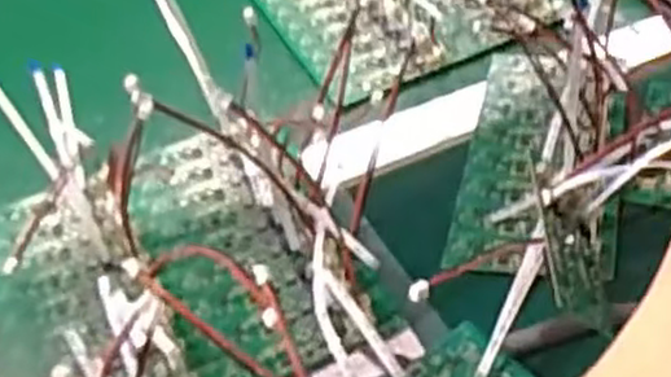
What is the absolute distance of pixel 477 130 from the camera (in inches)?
20.29

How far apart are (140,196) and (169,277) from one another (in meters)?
0.069

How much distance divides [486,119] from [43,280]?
249 mm

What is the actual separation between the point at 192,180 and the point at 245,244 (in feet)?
0.226

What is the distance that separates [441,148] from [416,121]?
0.030m

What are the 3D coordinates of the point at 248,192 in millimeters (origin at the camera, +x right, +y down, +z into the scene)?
(-46, 2, 510)

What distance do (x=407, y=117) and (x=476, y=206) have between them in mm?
91

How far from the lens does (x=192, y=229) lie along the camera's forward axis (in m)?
0.495

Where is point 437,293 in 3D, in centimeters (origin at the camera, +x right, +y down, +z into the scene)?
(4.9, 5.0, 43.7)

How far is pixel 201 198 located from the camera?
515mm

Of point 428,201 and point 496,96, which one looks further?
point 496,96

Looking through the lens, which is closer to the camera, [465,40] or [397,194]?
[397,194]

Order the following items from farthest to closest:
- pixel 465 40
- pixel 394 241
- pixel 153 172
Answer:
pixel 465 40 > pixel 153 172 > pixel 394 241

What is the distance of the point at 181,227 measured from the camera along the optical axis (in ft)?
1.638

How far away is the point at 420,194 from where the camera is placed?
19.34 inches

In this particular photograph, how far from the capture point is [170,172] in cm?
53.0

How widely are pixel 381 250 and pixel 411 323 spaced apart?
4.8 centimetres

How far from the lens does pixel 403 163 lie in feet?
1.660

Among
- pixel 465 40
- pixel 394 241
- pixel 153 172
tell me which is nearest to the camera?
pixel 394 241

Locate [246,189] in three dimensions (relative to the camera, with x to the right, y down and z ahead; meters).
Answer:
(-0.047, 0.001, 0.511)

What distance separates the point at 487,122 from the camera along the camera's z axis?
517mm

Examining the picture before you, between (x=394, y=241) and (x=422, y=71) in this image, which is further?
(x=422, y=71)

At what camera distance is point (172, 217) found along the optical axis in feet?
1.671
